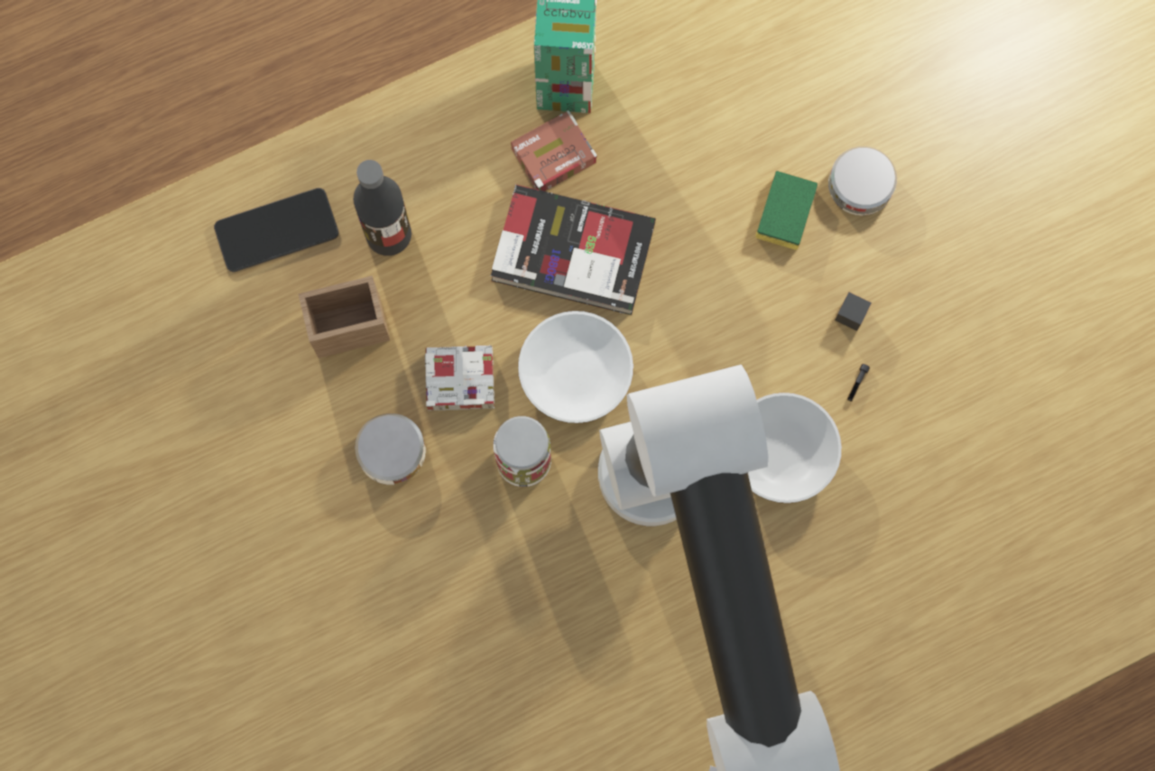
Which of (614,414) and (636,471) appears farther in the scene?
(614,414)

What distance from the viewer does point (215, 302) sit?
2337mm

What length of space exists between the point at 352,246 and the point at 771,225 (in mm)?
539

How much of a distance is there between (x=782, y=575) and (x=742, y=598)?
1.783ft

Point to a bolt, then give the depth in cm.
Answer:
(858, 381), 230.6 cm

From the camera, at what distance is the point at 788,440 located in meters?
2.294

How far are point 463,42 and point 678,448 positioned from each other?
1.896 m

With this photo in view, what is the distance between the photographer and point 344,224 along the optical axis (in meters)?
2.362

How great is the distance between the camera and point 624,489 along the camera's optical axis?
7.027ft

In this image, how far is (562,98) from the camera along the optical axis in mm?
2358

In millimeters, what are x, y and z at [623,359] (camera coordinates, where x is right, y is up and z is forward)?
(59, 32, 2303)

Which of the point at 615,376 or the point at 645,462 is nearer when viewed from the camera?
the point at 645,462

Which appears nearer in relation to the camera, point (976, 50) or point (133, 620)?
point (133, 620)

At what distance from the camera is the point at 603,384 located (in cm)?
231.0

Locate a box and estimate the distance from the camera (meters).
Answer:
[553, 152], 2.357 meters

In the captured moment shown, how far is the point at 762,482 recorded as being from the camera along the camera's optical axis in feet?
7.456

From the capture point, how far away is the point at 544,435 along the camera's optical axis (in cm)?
218.2

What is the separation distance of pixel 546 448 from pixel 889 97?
676 millimetres

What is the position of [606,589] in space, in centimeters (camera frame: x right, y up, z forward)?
(3.6, -25.2, 225.3)
